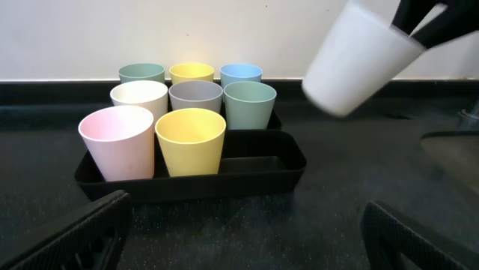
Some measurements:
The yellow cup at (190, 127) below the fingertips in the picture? no
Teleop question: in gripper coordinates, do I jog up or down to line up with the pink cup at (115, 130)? down
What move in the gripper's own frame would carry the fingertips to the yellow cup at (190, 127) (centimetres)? 6.8 centimetres to the left, 5.2 centimetres down, 20.0 centimetres forward
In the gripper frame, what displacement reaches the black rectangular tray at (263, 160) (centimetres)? 2.8 centimetres to the right, 11.4 centimetres down, 22.7 centimetres forward
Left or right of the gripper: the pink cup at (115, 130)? left
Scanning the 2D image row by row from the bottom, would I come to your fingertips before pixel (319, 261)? no
